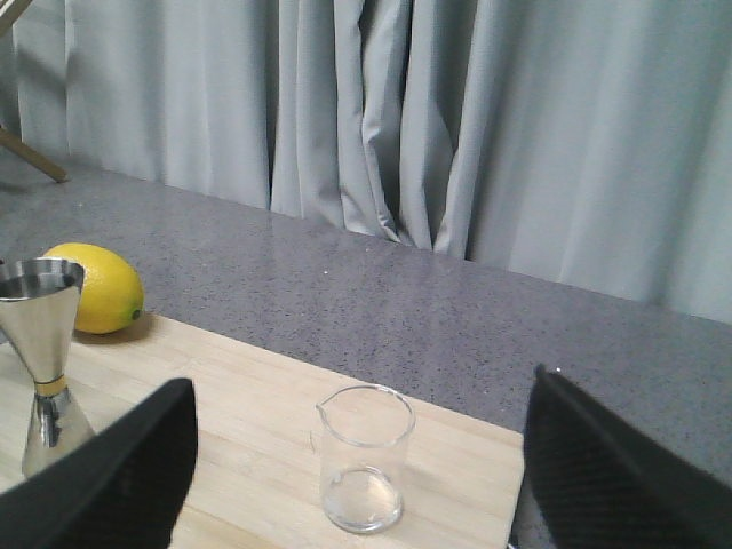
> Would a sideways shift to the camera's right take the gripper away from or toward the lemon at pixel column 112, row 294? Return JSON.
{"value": "away from"}
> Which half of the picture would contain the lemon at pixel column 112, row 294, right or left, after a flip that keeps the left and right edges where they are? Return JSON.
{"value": "left"}
